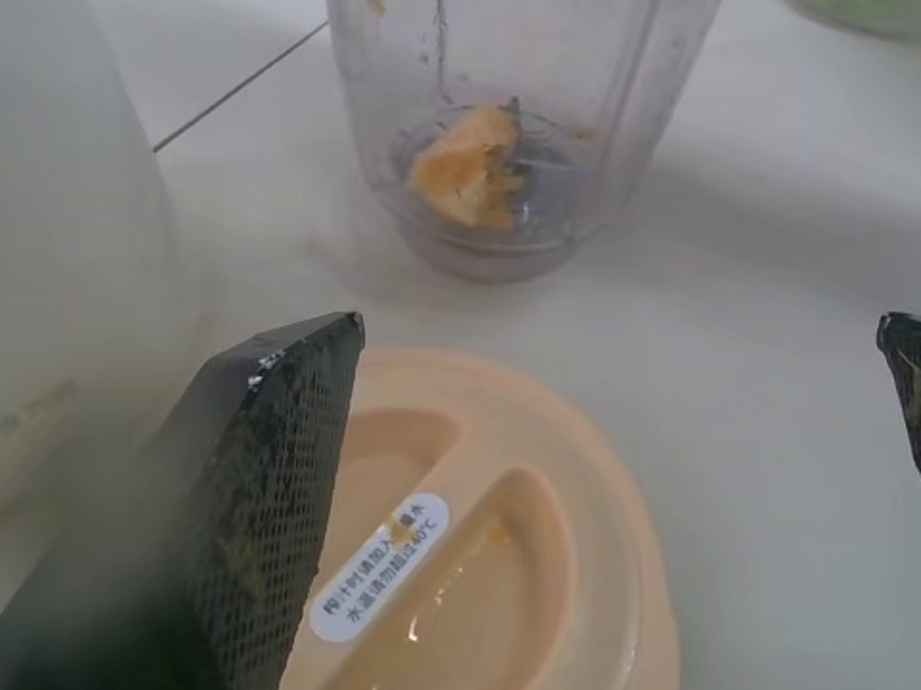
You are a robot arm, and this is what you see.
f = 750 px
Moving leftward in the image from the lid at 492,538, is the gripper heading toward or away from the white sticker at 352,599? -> toward
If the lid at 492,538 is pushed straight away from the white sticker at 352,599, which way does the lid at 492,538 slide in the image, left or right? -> right
